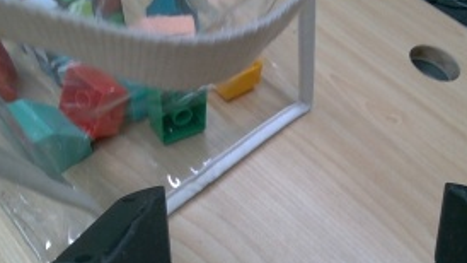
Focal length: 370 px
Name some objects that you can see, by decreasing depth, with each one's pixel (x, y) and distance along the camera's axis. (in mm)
yellow block: [246, 81], 266 mm
pink block: [172, 24], 257 mm
teal block: [174, 116], 232 mm
teal block: [140, 99], 232 mm
red block: [89, 96], 212 mm
teal block: [58, 144], 204 mm

